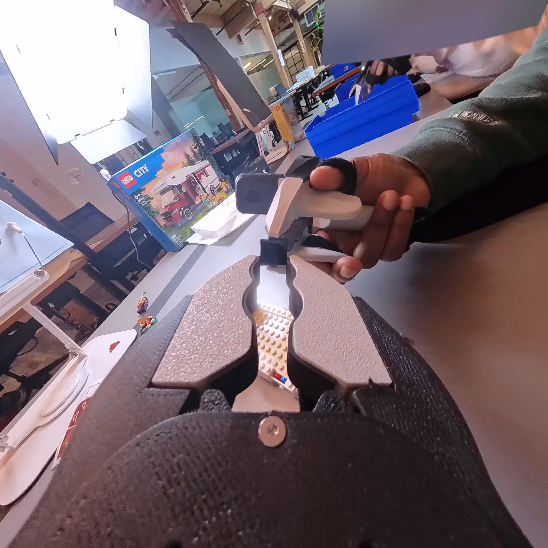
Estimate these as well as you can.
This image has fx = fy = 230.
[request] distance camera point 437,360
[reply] 166 millimetres.
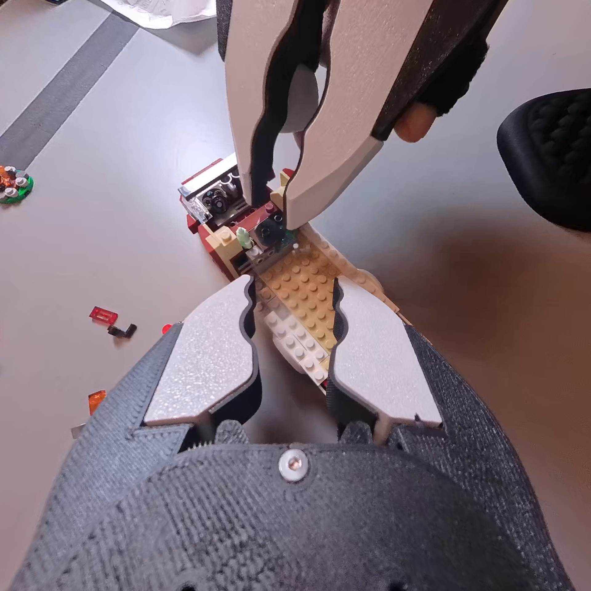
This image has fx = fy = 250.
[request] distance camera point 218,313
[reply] 97 millimetres.
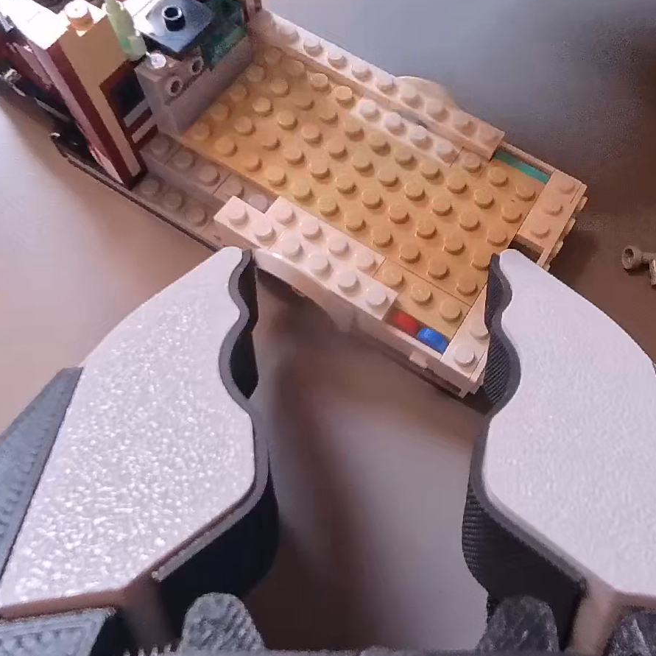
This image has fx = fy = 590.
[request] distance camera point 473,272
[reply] 144 millimetres.
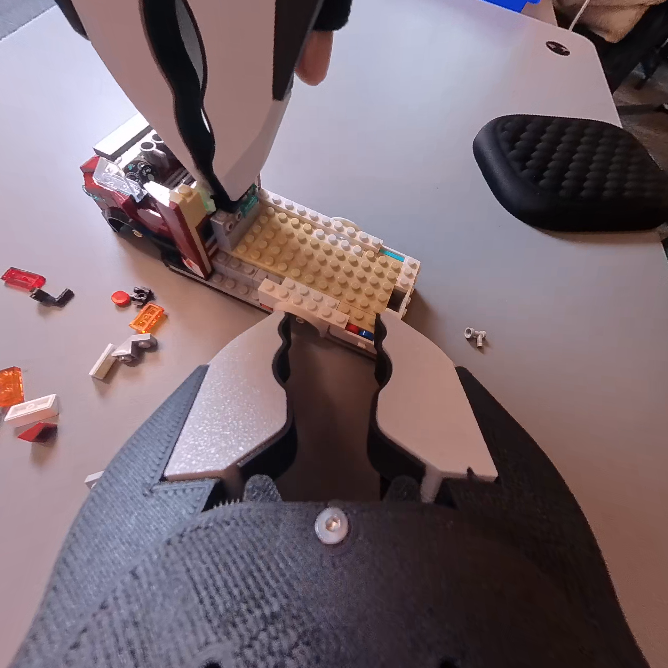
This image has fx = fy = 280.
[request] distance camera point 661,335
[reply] 204 millimetres.
